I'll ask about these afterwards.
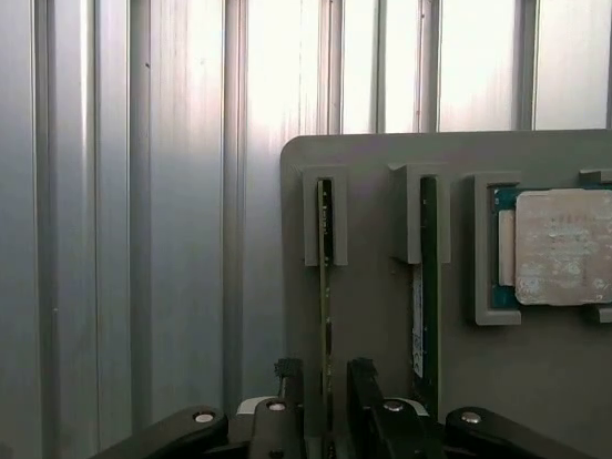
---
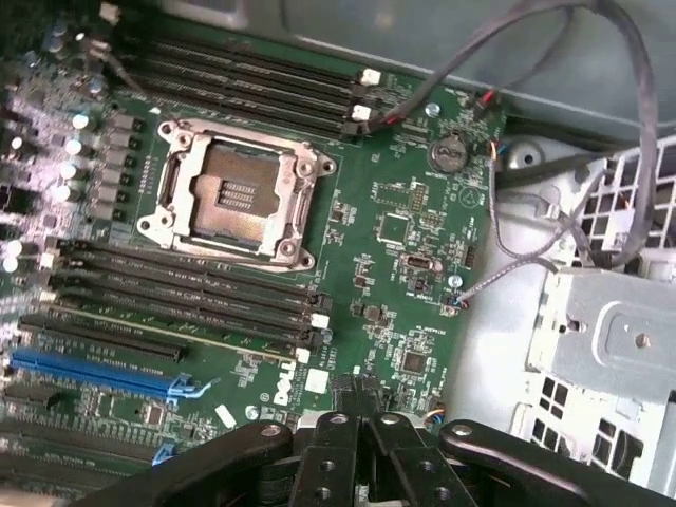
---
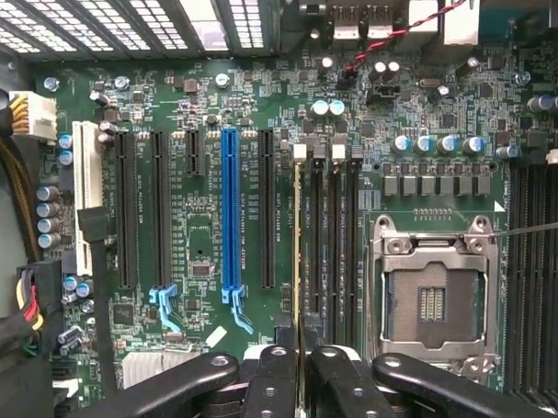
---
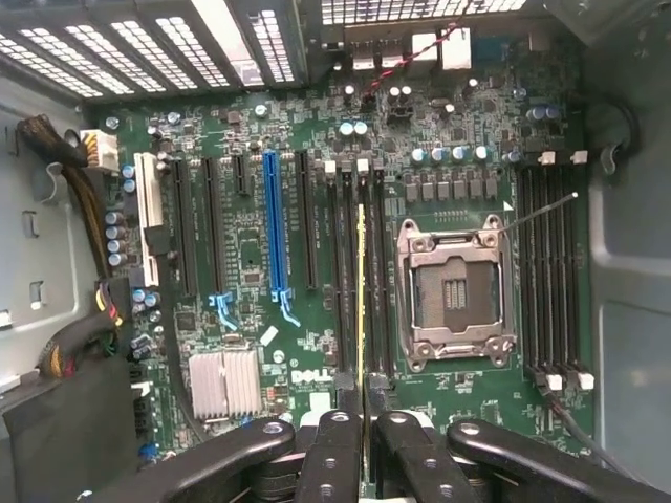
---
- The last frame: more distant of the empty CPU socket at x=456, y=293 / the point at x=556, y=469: The empty CPU socket at x=456, y=293.
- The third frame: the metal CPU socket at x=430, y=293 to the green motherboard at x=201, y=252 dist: 13.4 cm.
